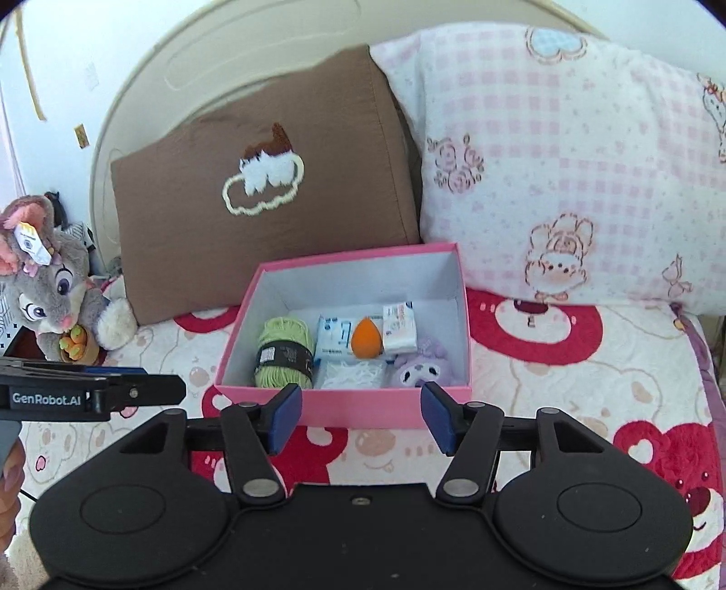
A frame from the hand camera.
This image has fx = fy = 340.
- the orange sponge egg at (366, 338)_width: 4.1 centimeters.
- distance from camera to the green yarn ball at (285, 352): 42.1 centimeters.
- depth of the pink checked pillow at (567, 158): 32.1 centimeters.
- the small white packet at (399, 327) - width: 4.4 centimeters.
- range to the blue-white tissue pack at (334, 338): 47.2 centimeters.
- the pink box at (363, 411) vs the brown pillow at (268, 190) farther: The brown pillow.
